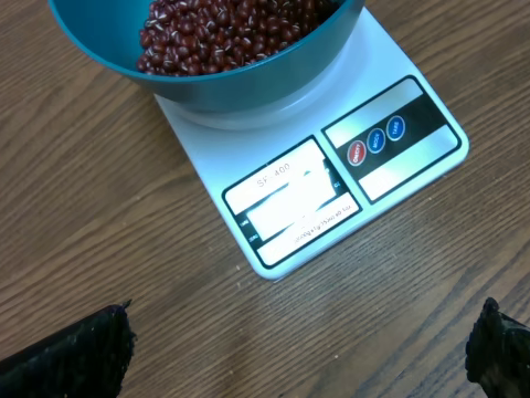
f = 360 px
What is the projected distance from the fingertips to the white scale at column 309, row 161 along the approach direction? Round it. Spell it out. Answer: Fourteen centimetres
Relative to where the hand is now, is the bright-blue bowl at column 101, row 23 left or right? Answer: Left
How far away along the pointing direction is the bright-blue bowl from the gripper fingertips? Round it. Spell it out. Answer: Fourteen centimetres
